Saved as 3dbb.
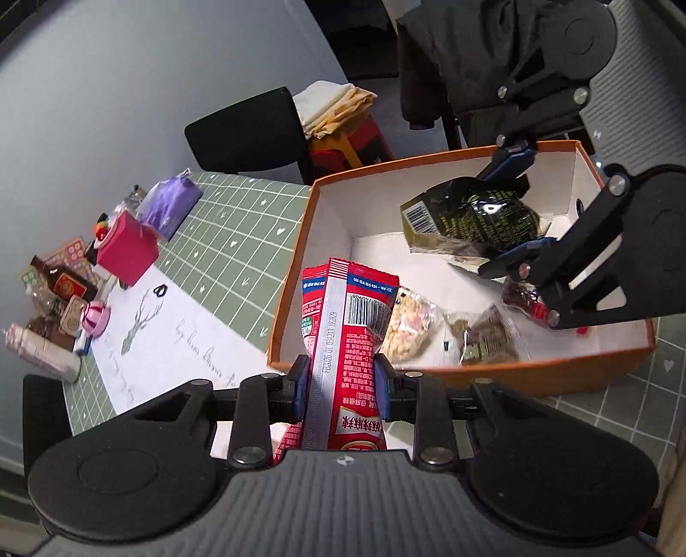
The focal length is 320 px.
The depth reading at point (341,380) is 12.9cm.
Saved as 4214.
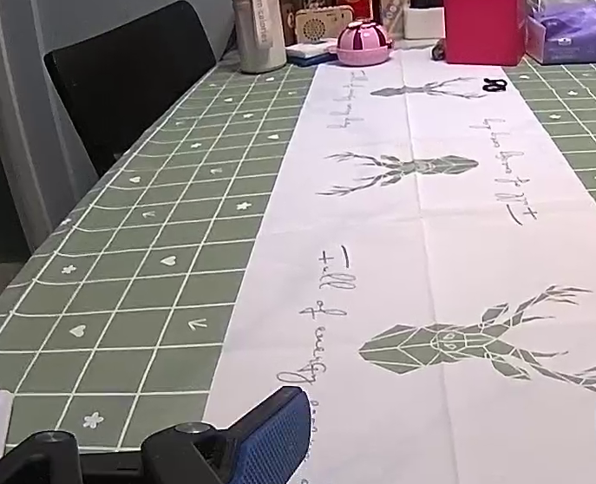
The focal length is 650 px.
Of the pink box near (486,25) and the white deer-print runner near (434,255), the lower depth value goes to the white deer-print runner.
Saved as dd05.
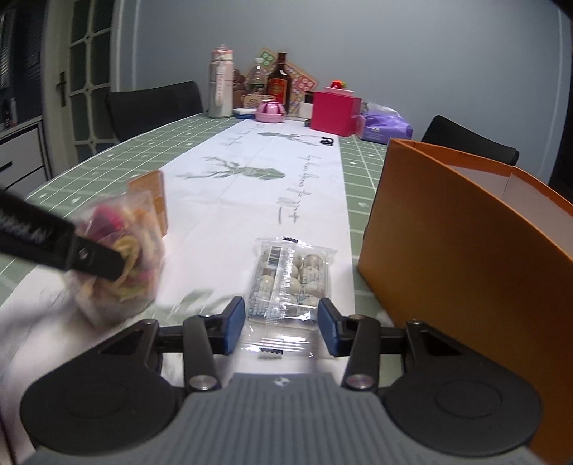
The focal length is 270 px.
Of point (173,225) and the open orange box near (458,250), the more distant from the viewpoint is point (173,225).
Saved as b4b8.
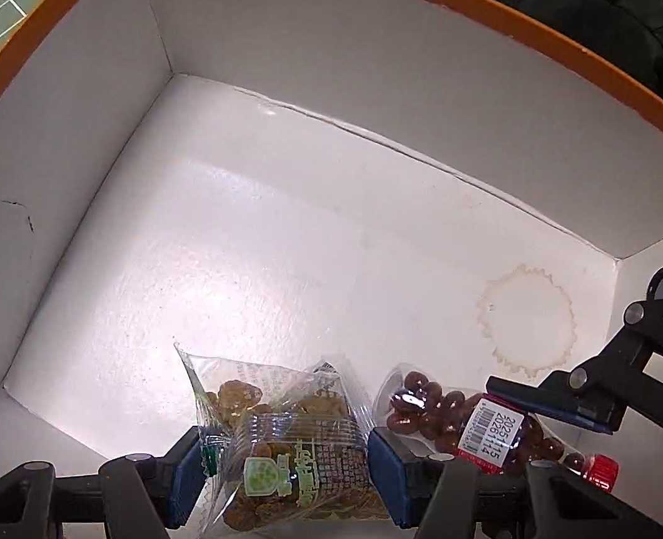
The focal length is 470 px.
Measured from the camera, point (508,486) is 8.7cm away.
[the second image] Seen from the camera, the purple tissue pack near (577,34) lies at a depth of 89.3cm.
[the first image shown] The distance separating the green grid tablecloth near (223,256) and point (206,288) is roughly 6.5cm.
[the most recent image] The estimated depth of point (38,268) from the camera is 19.5cm.
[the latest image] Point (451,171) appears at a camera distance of 24.3cm.
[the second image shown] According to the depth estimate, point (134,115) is 96.7cm from the camera.
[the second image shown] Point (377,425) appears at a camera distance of 33.7cm.
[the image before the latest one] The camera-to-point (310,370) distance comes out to 14.1cm.
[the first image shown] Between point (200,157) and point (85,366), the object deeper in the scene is point (200,157).
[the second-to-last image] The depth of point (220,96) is 73.6cm.
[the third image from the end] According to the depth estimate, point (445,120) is 74.6cm from the camera.
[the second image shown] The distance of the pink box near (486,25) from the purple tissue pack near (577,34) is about 14.3cm.
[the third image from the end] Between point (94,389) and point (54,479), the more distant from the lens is point (94,389).
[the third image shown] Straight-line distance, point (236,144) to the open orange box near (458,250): 49.0cm.
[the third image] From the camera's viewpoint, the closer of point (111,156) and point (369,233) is point (369,233).
